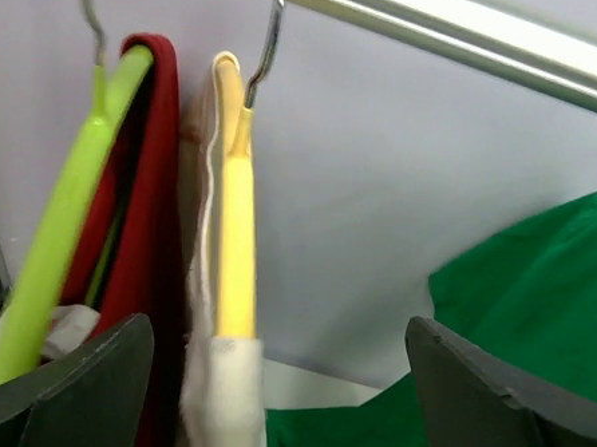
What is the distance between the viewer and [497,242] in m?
0.454

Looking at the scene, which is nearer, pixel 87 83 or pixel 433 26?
pixel 433 26

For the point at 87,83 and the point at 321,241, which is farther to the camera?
the point at 321,241

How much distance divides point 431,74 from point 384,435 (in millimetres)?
414

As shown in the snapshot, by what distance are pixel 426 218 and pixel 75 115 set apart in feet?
1.056

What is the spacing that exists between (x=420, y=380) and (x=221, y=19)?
318mm

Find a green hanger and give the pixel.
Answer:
(60,244)

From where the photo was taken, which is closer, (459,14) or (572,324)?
(459,14)

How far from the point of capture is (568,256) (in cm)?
35.2

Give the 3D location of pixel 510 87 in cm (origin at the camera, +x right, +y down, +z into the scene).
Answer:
(15.2, -9.7, 38.3)

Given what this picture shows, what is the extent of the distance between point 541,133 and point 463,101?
0.216ft

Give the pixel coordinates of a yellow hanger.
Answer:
[234,232]

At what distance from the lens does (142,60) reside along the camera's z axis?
247 mm

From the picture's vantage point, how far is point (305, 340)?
64.1 cm

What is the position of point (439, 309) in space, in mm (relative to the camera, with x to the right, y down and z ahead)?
(140, 86, 514)

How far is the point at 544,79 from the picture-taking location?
0.512 feet

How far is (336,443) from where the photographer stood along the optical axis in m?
0.602

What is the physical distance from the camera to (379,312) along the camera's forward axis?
57.8 cm

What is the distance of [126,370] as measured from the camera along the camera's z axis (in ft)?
0.398
